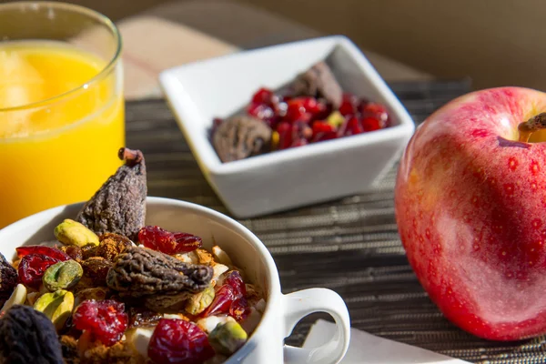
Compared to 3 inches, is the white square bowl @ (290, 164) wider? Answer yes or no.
yes

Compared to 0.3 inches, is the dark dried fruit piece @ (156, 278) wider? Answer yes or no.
yes

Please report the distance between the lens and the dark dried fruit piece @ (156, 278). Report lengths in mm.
319 millimeters

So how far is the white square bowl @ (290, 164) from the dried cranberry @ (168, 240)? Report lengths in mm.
109 millimeters

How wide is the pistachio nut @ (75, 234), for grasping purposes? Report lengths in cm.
0.8 centimeters

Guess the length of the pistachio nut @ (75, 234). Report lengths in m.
0.016 meters

